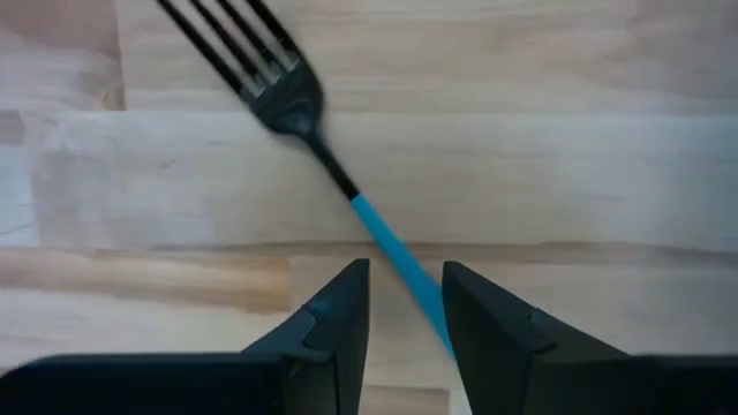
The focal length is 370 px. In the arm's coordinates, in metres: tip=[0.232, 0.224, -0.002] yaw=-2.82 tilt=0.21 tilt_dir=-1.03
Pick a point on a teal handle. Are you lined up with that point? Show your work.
Teal handle: at (381, 235)
Spot straight below the gripper: (406, 271)
Error right in the image ~ -0.008 m
Error up in the image ~ 0.011 m
Image right, in the arm's axes = (cos(yaw), sin(yaw)) = (cos(-2.82), sin(-2.82)) = (-0.949, -0.316)
Image up, in the arm's axes = (-sin(yaw), cos(yaw)) = (0.316, -0.949)
Move = error right * image right + error up * image up = -0.008 * (-0.949, -0.316) + 0.011 * (0.316, -0.949) = (0.011, -0.008) m
Target = tip + move = (0.232, 0.224) + (0.011, -0.008) = (0.243, 0.216) m
Length of the move = sqrt(0.011**2 + (-0.008)**2) = 0.014 m
Lined up (within 0.02 m)? 0.014 < 0.02, so yes
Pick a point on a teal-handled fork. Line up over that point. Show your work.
Teal-handled fork: at (329, 161)
Spot straight below the gripper: (406, 271)
Error right in the image ~ -0.023 m
Error up in the image ~ 0.033 m
Image right, in the arm's axes = (cos(yaw), sin(yaw)) = (cos(-2.82), sin(-2.82)) = (-0.949, -0.316)
Image up, in the arm's axes = (-sin(yaw), cos(yaw)) = (0.316, -0.949)
Move = error right * image right + error up * image up = -0.023 * (-0.949, -0.316) + 0.033 * (0.316, -0.949) = (0.032, -0.024) m
Target = tip + move = (0.232, 0.224) + (0.032, -0.024) = (0.264, 0.200) m
Length of the move = sqrt(0.032**2 + (-0.024)**2) = 0.040 m
Lined up already (within 0.02 m)? 0.040 >= 0.02, so no
